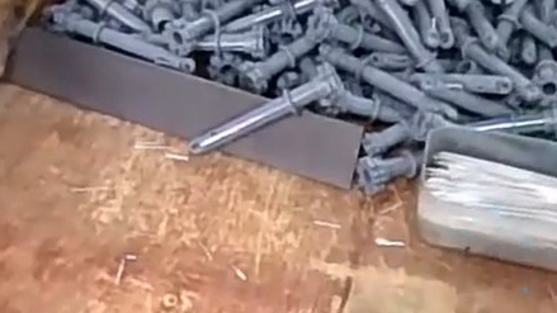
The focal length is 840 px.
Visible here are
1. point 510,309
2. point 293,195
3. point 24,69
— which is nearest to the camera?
point 510,309

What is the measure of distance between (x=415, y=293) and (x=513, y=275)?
0.185 ft

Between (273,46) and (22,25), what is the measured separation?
0.16m

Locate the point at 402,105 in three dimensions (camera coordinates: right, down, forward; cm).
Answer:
(7.5, -3.1, 50.5)

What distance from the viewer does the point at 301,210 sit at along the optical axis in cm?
47.2

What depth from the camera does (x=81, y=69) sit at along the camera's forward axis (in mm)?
528

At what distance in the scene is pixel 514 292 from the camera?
1.446 ft

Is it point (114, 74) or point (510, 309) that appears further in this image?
point (114, 74)

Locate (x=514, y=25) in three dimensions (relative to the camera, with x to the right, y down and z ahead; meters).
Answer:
(0.155, -0.086, 0.542)

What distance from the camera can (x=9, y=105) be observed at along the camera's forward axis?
517 mm

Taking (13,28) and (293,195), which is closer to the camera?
(293,195)

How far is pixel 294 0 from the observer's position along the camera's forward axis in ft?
1.74

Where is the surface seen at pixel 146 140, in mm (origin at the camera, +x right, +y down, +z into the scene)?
(-78, -10, 506)

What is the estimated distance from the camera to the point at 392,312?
0.43 metres

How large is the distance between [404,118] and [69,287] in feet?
0.69

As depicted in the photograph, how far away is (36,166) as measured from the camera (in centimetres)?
48.3

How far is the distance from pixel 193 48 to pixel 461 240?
196mm

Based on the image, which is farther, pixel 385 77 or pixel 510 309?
pixel 385 77

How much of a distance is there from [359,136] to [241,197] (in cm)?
7.6

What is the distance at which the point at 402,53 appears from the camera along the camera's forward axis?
0.53 meters

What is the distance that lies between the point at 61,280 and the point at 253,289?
0.10 metres

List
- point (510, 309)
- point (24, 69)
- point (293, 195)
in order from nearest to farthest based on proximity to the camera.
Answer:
point (510, 309), point (293, 195), point (24, 69)

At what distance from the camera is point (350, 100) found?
497mm
